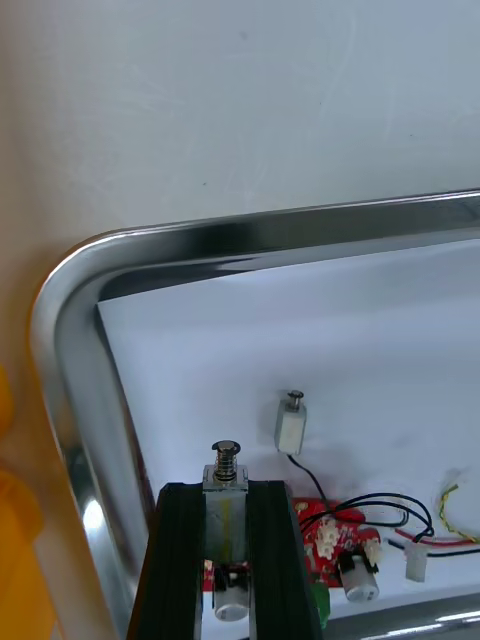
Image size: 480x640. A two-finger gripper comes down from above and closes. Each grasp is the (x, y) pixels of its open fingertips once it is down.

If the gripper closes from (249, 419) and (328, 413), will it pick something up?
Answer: Yes

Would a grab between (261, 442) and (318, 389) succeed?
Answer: No

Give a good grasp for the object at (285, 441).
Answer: [[252, 415], [326, 419]]

